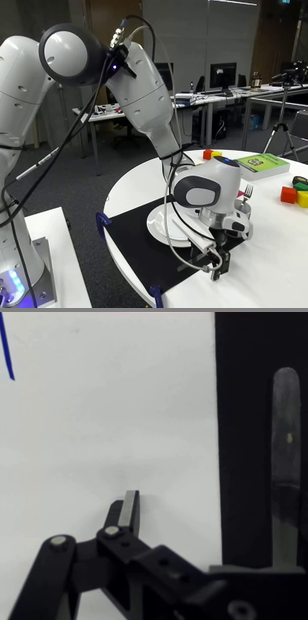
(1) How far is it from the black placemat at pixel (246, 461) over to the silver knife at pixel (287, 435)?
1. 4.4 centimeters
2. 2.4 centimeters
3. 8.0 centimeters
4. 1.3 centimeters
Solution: 2
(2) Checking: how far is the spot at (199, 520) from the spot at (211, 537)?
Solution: 1.2 centimeters
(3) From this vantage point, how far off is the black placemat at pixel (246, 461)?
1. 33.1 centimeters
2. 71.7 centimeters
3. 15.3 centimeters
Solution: 3
